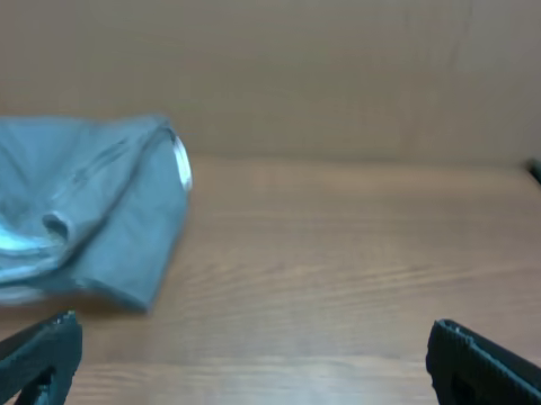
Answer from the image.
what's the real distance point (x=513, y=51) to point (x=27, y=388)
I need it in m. The distance is about 0.739 metres.
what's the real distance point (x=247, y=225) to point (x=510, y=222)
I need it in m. The distance is about 0.422 metres.
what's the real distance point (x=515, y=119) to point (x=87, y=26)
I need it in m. The distance is about 0.734 metres.
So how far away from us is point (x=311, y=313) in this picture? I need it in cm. Somewhere near 41.0 centimetres.
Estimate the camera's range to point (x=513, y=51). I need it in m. It's roughly 0.597 metres from the lens.
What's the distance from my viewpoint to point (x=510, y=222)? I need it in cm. About 59.3 centimetres.
